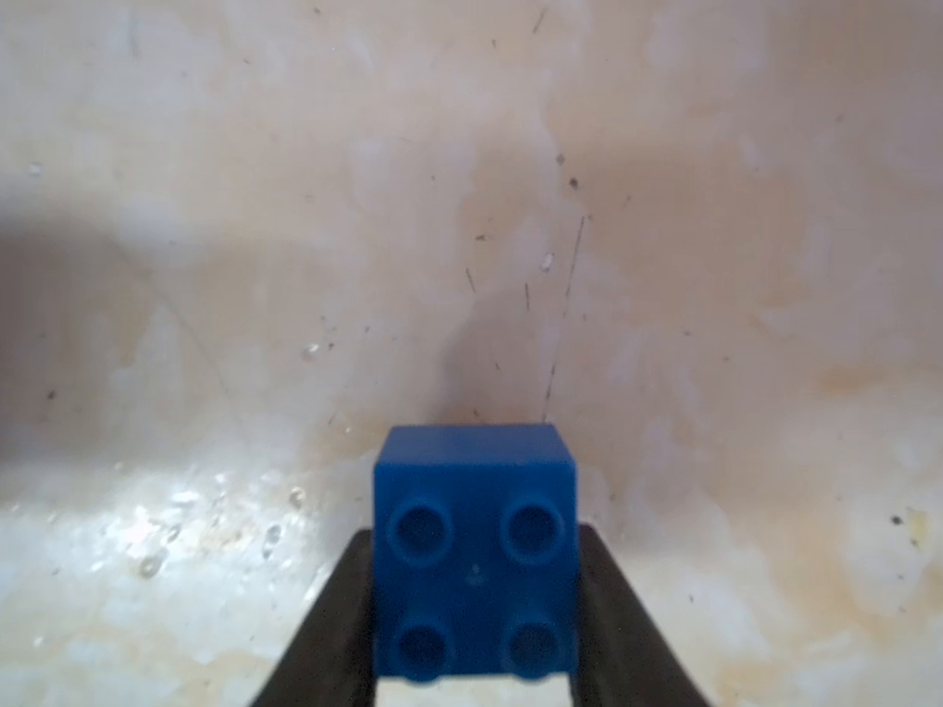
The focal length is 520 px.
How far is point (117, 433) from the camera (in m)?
0.112
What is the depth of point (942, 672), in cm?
13.3
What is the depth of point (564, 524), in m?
0.084
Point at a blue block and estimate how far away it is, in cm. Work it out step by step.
Location: (472, 487)
Endpoints: (373, 553), (578, 553)
Apparent size = 578 − 373 = 205 px
True size ≈ 3.3 cm
Distance = focal length × true size / apparent size = 520 × 3.3 / 205 = 8.4 cm
